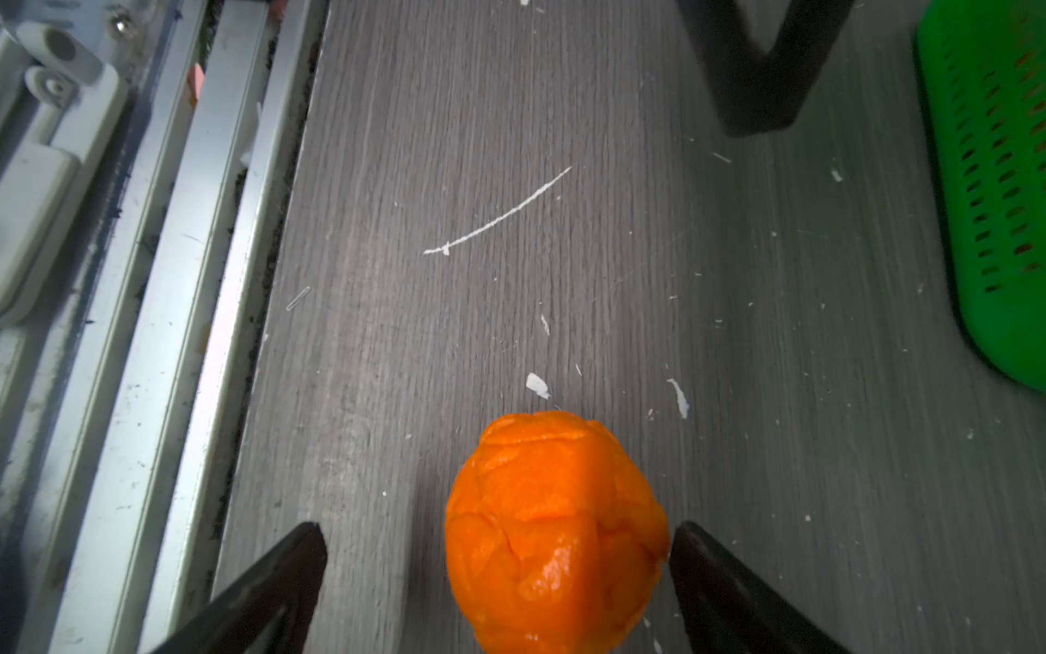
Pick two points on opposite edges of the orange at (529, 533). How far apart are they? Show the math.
Physical size ≈ 5.9 cm
Endpoints: (445, 533), (668, 533)
Size in pixels = 668 − 445 = 223 px
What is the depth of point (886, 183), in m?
0.179
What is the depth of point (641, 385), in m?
0.154
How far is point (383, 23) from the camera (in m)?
0.190
